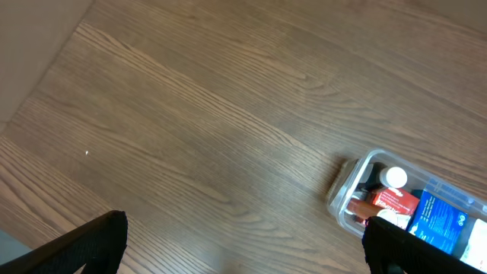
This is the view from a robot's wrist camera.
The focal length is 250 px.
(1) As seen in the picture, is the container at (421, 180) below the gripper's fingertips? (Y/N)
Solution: N.
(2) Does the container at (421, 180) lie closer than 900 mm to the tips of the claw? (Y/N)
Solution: Y.
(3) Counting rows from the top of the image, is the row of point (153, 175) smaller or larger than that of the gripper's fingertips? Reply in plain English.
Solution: The row number is smaller for point (153, 175).
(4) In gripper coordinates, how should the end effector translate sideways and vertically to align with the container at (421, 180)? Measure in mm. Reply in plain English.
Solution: Aligning the claw with the container at (421, 180) in the gripper's frame takes 278 mm to the right and 156 mm down.
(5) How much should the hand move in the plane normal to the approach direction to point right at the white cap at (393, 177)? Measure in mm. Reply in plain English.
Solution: Move 209 mm to the right and 131 mm down.
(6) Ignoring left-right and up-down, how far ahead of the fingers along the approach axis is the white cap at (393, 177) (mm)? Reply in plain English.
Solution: That'd be 216 mm.
